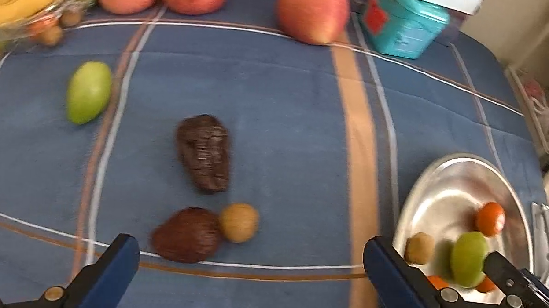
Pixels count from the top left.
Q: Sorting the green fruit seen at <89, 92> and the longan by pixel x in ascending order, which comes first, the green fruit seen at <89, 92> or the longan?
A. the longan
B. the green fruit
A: B. the green fruit
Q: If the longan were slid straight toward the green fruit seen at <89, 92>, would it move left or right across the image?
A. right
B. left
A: B. left
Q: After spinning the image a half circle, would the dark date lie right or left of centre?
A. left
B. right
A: B. right
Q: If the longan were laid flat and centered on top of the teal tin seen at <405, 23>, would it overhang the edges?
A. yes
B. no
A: B. no
